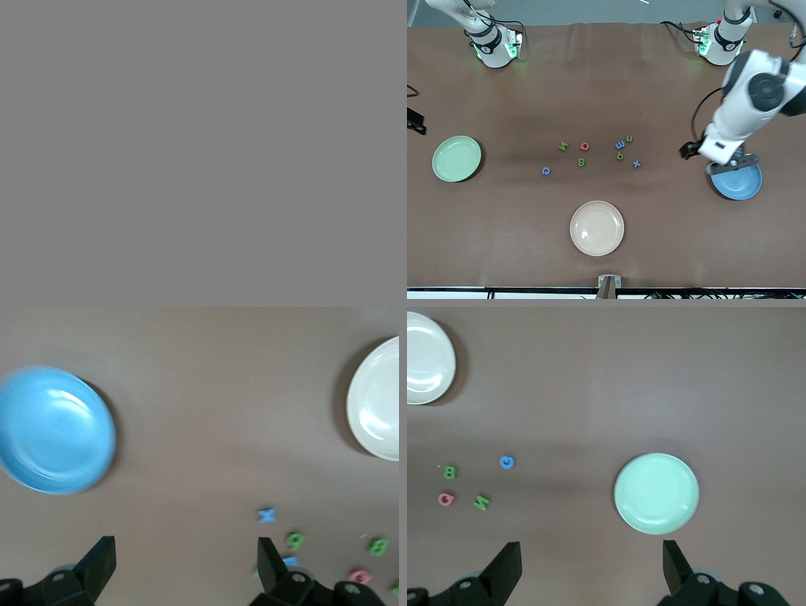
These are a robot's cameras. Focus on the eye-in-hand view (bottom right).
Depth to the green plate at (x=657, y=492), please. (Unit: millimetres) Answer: about 590 millimetres
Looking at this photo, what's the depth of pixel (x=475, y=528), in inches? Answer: about 24.1 inches
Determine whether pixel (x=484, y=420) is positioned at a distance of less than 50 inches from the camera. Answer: yes
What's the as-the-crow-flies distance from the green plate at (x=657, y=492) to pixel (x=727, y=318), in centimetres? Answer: about 43.0 centimetres
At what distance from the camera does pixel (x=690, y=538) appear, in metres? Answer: about 0.610 metres
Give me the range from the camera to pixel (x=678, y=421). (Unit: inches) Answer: about 22.5 inches
